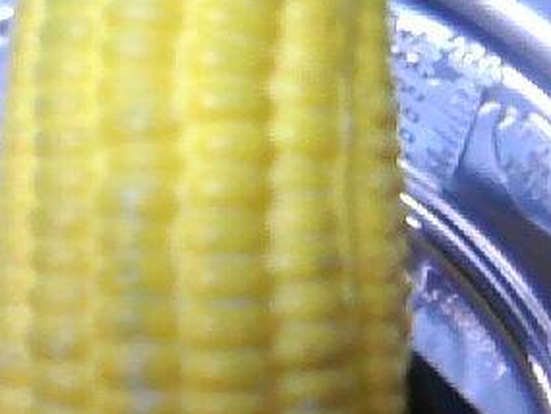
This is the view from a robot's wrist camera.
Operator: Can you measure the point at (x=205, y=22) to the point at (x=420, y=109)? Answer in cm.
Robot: 9.4 cm.
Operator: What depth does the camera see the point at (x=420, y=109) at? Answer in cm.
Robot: 17.2 cm.
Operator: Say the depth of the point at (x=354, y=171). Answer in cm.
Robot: 8.8 cm.
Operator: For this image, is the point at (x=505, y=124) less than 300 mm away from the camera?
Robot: Yes.
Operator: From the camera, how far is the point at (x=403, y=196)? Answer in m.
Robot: 0.096 m.
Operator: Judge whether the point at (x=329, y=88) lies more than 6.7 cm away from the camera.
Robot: Yes.
